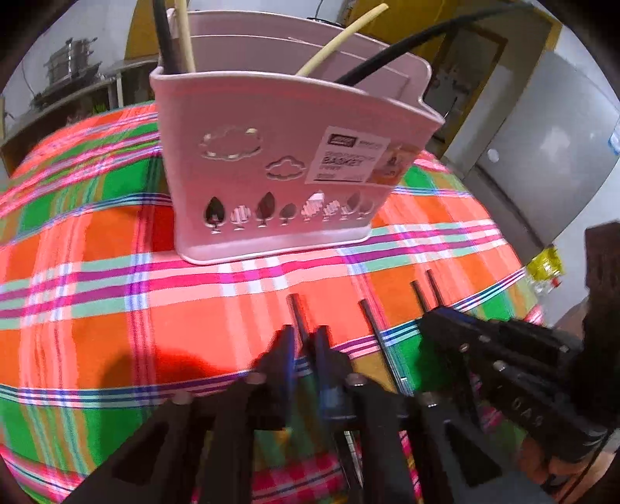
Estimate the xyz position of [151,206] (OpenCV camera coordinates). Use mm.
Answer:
(-114, -47, 142)

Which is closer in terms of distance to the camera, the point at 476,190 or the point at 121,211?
the point at 121,211

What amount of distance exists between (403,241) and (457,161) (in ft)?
9.737

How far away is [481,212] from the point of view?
0.875 ft

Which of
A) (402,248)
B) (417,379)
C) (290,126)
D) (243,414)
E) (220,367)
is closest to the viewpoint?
(243,414)

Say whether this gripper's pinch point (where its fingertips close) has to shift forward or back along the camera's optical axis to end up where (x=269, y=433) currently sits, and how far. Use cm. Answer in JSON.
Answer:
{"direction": "back", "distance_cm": 3.5}

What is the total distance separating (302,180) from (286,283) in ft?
0.201

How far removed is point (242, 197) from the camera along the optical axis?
0.362ft

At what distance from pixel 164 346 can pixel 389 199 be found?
22.1 cm

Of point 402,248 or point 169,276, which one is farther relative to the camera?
point 402,248

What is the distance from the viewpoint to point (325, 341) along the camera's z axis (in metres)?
0.106

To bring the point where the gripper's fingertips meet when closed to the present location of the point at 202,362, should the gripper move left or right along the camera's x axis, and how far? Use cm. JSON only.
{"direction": "left", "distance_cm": 5.2}

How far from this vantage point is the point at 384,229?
0.192 m

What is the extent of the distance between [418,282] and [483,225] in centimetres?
18.0

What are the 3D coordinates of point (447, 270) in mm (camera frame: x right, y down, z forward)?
(124, 0, 185)

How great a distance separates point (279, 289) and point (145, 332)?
81mm

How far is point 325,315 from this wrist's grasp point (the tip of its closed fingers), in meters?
0.015

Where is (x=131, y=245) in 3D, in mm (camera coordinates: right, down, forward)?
(-114, -17, 124)

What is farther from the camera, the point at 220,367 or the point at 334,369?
the point at 220,367

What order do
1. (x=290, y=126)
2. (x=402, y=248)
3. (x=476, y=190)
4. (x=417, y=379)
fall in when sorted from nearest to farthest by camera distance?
(x=290, y=126) < (x=417, y=379) < (x=402, y=248) < (x=476, y=190)

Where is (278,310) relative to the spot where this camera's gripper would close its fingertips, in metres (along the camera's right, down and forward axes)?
(-0.016, -0.013, 0.001)

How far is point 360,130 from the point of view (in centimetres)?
9.3

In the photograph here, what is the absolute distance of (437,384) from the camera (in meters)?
0.129

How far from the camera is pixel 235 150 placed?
0.085 m

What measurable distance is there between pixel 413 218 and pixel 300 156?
0.155 metres

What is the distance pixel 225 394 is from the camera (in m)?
0.069

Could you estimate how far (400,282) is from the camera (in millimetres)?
165
